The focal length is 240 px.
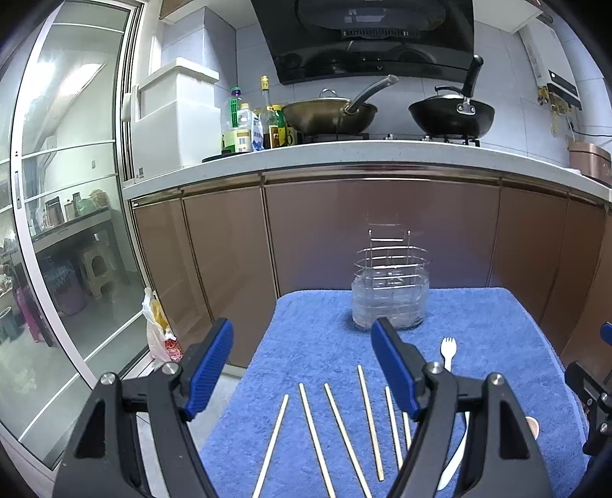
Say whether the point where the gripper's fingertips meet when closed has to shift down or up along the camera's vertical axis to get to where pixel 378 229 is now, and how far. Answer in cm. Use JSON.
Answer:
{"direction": "up", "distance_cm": 9.6}

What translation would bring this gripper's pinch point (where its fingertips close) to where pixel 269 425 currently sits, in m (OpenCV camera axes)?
(-0.044, 0.185, 0.121)

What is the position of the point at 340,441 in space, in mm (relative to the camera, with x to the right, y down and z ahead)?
(46, 223, 220)

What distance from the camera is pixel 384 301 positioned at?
1.252ft

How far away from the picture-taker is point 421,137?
32.99 inches

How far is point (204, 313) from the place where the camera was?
29.05 inches

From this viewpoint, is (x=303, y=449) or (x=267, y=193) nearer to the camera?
(x=303, y=449)

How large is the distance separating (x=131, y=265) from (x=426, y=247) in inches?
46.53

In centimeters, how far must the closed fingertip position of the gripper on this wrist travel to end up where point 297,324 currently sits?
34.2

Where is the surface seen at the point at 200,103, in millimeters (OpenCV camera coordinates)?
(-329, -494, 579)

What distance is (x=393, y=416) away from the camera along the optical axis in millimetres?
239

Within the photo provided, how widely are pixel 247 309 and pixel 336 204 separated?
39.9 cm

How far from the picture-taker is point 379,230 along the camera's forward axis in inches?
19.43

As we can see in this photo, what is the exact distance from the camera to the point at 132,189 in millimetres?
615

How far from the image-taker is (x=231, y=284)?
652 millimetres

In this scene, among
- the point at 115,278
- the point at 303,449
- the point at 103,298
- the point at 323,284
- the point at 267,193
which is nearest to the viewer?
the point at 303,449

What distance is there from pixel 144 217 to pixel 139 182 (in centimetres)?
12.1

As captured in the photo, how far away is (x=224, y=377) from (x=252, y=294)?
1.631 ft

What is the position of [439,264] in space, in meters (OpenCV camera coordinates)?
(0.320, 0.015, 0.486)

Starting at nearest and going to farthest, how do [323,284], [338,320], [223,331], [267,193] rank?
[223,331], [338,320], [267,193], [323,284]

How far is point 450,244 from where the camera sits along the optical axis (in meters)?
0.46

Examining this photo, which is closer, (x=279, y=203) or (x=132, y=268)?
(x=279, y=203)

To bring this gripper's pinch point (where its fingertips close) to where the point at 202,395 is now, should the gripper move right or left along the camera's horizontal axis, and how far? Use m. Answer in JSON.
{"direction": "left", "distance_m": 0.037}

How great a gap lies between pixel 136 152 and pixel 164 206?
0.750ft

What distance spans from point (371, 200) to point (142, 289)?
1.08m

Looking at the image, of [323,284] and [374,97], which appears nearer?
[323,284]

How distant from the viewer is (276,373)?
342 mm
